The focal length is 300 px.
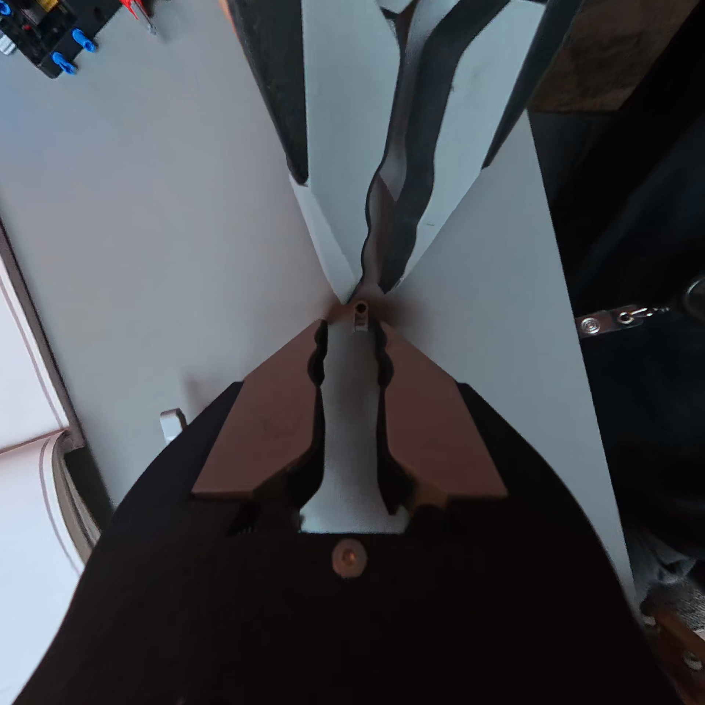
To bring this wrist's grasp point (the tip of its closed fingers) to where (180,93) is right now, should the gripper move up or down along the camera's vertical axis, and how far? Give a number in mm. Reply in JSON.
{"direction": "up", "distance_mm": 125}

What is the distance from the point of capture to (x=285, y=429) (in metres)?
0.078

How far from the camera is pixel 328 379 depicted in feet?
0.513

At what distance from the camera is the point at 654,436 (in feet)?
0.572

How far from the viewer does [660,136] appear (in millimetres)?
169

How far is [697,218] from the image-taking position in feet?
0.468

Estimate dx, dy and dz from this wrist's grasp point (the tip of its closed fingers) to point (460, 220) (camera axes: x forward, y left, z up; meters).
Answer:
(0.002, -0.056, 0.054)

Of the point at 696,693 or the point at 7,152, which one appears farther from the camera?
the point at 696,693

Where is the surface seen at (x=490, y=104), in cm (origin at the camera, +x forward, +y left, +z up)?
(9.0, -4.2, 7.6)

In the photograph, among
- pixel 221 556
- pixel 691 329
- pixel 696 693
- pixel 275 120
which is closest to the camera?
pixel 221 556

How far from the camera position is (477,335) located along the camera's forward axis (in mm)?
153

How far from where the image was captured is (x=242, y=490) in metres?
0.064

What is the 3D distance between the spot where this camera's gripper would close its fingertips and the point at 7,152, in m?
0.213

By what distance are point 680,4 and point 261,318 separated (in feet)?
4.819

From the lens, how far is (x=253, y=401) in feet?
0.285

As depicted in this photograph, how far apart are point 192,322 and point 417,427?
0.446ft

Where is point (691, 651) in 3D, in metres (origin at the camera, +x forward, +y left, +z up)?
(0.671, -0.769, -0.679)

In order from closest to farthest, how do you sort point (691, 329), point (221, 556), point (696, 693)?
point (221, 556), point (691, 329), point (696, 693)

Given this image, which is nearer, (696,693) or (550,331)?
(550,331)

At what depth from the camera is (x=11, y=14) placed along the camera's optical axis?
137mm

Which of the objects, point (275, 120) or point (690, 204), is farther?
point (690, 204)

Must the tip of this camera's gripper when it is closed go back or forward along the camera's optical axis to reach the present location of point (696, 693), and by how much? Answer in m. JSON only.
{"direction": "forward", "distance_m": 0.449}

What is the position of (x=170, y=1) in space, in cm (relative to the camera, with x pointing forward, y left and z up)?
(16.0, 9.8, 19.0)

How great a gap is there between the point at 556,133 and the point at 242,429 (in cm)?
34.8

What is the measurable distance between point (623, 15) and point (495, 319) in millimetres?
1301

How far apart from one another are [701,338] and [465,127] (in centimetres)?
15.6

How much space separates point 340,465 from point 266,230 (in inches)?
5.16
